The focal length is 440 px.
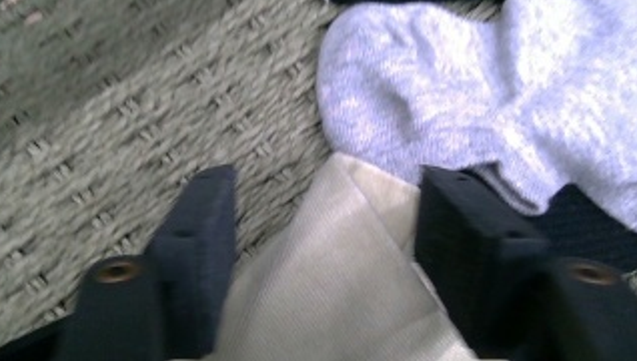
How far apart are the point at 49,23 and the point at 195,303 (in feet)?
0.374

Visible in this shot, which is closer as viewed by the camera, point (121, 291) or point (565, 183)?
point (121, 291)

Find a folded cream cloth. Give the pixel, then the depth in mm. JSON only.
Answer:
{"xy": [345, 341], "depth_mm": 122}

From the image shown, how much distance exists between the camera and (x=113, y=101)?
0.454 ft

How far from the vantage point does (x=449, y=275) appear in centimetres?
9.0

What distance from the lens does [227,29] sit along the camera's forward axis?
0.149 m

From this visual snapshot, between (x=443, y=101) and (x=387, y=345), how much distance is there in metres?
0.074

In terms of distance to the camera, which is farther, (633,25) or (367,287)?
(633,25)

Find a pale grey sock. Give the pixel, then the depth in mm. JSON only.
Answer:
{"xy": [535, 111], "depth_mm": 138}

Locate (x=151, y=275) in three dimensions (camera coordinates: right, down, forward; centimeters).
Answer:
(-2.8, 1.6, 7.0)

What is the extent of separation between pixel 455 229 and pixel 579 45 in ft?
0.360

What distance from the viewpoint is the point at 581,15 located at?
163mm

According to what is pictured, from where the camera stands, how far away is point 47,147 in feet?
0.434

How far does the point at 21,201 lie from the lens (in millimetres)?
129

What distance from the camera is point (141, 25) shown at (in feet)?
0.472

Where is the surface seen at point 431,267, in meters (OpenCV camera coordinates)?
(0.026, 0.020, 0.099)

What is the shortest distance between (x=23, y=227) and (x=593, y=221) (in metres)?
0.184

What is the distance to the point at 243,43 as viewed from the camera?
0.491 feet

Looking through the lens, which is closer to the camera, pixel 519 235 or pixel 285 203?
pixel 519 235
